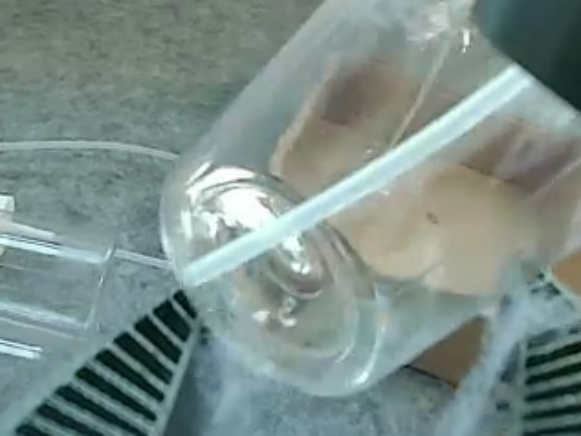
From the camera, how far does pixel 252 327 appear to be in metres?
0.121

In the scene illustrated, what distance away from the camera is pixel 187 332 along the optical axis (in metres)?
0.121

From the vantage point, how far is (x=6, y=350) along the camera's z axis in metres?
0.278

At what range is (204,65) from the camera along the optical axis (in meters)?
0.457

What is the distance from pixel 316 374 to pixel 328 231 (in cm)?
2.1

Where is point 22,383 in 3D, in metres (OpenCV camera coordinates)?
(-0.087, 0.054, 0.271)

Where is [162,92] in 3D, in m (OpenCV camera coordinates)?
(-0.067, -0.065, 0.424)

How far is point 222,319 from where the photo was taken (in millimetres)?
121

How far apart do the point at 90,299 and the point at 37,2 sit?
218 millimetres

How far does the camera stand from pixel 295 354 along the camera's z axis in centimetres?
12.0

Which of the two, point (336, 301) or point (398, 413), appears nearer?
point (336, 301)

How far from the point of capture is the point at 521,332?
0.114m

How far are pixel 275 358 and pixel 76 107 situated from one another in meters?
0.298

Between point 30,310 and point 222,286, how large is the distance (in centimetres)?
19.3

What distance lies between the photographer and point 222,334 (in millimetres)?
121

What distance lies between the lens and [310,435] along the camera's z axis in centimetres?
29.3

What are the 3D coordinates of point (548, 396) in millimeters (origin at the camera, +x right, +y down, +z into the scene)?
(31, 21, 102)

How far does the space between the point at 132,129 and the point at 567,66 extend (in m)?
0.331

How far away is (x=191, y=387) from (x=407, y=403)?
0.216 meters
